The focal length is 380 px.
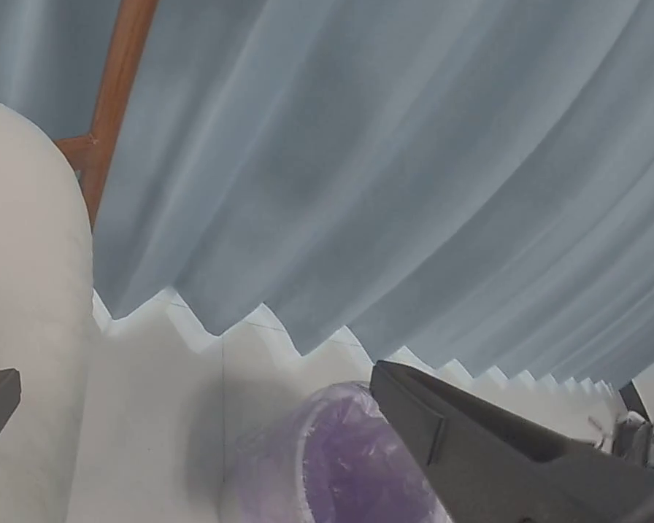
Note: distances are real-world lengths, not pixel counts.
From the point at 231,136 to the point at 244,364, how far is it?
18.43 inches

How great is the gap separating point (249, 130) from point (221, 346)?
1.431 ft

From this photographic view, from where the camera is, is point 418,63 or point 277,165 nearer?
point 418,63

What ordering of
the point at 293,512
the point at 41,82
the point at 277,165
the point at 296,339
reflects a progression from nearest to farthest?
the point at 41,82 < the point at 293,512 < the point at 277,165 < the point at 296,339

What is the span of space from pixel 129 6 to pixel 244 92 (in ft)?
0.564

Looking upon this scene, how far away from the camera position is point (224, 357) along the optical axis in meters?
0.707

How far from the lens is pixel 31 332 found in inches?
4.91

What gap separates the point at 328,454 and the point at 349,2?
58.7 centimetres

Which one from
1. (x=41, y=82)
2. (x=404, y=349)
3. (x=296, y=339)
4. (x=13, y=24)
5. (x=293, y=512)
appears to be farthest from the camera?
(x=404, y=349)

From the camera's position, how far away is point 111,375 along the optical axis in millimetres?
540

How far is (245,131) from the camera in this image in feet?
1.456

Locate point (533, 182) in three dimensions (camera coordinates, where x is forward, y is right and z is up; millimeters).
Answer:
(656, 366, 120)

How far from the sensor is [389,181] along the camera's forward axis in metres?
0.610

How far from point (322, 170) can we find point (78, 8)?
13.16 inches

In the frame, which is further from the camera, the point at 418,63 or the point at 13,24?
the point at 418,63

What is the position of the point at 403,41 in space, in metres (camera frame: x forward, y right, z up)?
(0.375, 0.095, 0.227)

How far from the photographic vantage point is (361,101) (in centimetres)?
41.7

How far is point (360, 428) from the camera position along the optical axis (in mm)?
524

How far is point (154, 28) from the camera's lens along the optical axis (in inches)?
13.09

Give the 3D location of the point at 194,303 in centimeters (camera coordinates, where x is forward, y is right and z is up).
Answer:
(66.2, -23.3, -8.2)

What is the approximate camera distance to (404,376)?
0.101m

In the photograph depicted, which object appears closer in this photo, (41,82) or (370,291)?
(41,82)

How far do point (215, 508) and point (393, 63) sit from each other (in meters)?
0.649
